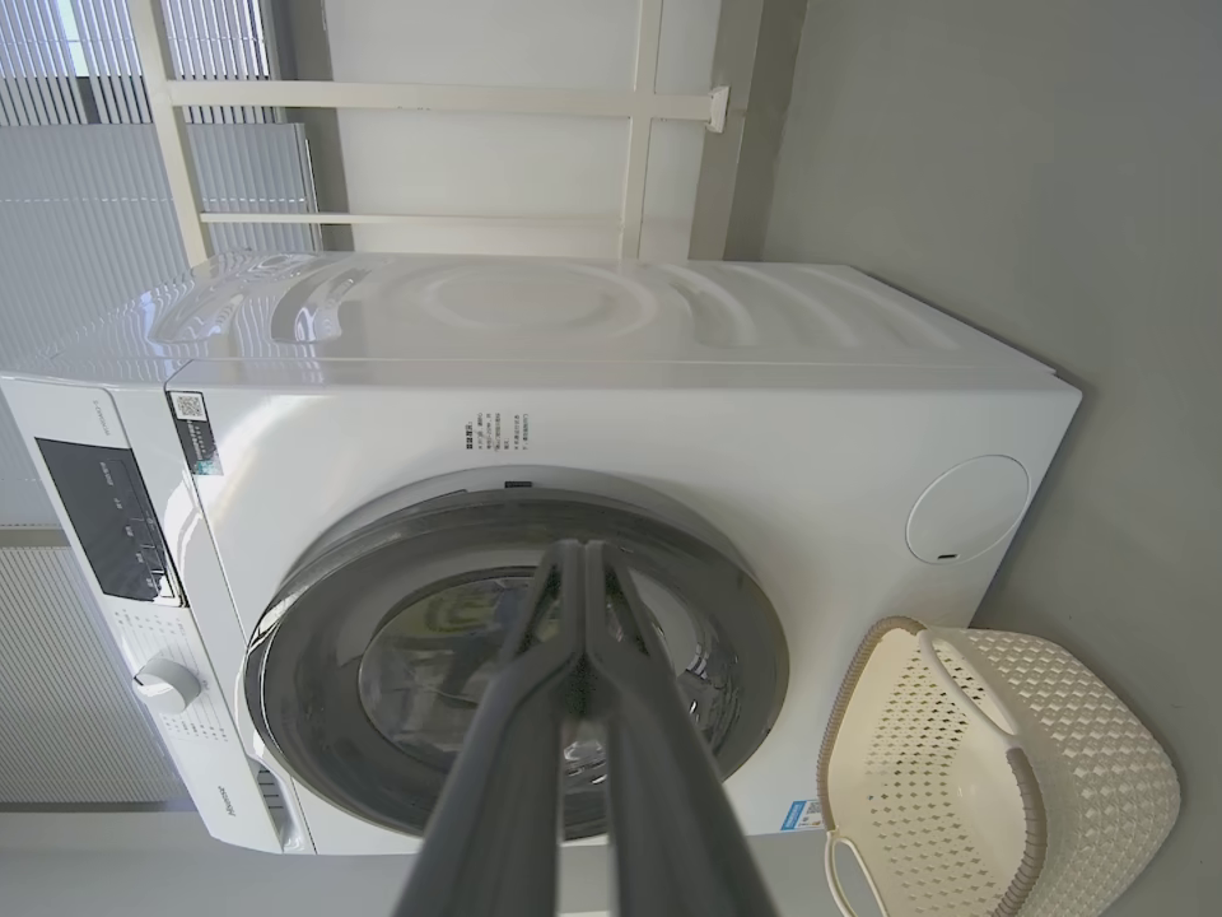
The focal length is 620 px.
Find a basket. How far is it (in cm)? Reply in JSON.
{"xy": [1031, 823], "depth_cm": 35.6}
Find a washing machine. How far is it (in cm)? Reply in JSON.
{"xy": [330, 428], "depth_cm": 42.6}
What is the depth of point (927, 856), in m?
0.569
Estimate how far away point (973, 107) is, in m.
0.592
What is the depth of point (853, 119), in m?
0.818
